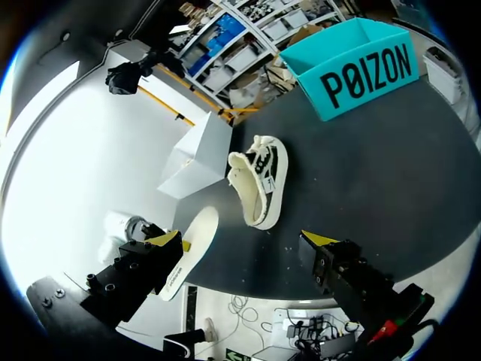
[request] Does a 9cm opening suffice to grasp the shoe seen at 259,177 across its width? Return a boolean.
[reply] false
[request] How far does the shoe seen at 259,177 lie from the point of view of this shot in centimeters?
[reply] It's about 33.9cm away.
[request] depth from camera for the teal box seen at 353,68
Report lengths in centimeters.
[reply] Its depth is about 22.4cm.
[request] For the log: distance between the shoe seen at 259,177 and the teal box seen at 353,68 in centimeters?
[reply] About 34.7cm, straight-line.
